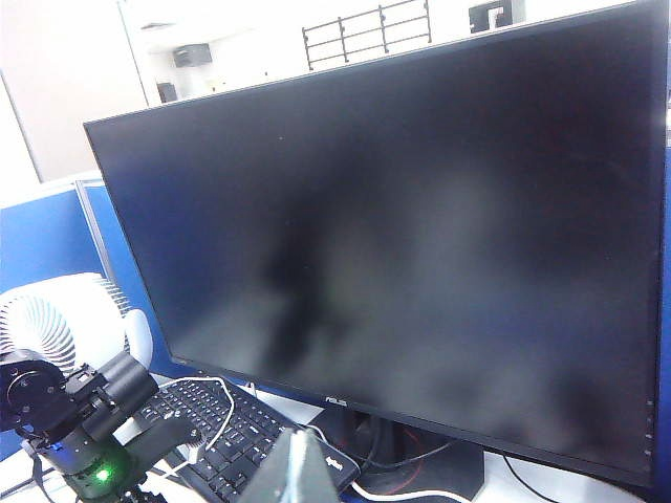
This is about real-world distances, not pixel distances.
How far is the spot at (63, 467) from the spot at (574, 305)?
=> about 42.6 cm
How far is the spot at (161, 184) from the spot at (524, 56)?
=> about 35.7 cm
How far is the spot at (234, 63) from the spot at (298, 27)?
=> about 79.6 cm
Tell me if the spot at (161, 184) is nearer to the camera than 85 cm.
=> yes
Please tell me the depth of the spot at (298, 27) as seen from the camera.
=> about 507.2 cm
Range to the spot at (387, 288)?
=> about 39.5 cm
